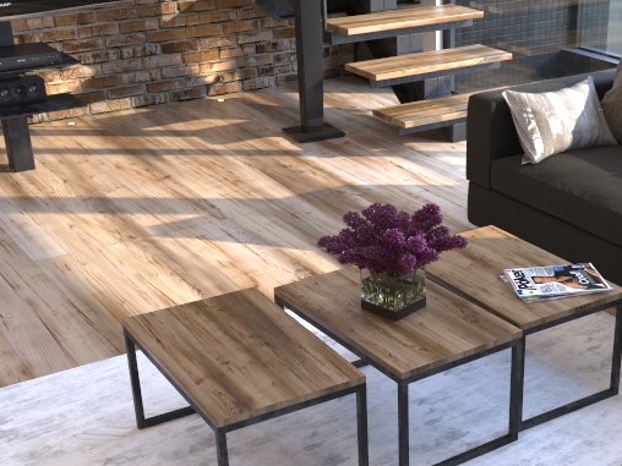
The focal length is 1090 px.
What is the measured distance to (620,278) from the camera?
3.76 meters

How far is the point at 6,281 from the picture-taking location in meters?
4.25

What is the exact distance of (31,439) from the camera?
3.15 meters

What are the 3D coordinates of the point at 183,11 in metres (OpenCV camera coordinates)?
(-0.72, -1.27, 6.54)

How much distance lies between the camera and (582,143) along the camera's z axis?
13.9 ft

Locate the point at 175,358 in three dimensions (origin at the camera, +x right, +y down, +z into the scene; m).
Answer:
(-0.34, 0.32, 2.82)

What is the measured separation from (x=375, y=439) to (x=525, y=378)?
581 mm

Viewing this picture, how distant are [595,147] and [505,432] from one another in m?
1.68

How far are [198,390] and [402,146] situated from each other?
3.26 meters

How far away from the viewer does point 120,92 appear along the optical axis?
6500 mm

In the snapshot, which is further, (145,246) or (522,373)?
(145,246)

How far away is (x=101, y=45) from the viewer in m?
6.37

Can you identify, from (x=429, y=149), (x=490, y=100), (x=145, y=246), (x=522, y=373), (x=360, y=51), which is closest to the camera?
(x=522, y=373)

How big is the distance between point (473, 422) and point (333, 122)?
3.29 meters

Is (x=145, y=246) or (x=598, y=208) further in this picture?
(x=145, y=246)

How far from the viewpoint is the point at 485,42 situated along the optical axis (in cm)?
628

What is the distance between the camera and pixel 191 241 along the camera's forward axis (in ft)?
15.0

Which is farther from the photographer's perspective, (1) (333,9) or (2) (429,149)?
(1) (333,9)

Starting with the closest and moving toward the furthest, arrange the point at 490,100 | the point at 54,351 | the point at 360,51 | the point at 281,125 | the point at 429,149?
the point at 54,351 → the point at 490,100 → the point at 429,149 → the point at 281,125 → the point at 360,51

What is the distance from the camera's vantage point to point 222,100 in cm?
668

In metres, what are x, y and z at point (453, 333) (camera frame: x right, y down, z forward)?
(0.38, 0.27, 2.88)

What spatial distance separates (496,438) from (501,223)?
147cm

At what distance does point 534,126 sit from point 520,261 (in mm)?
1027
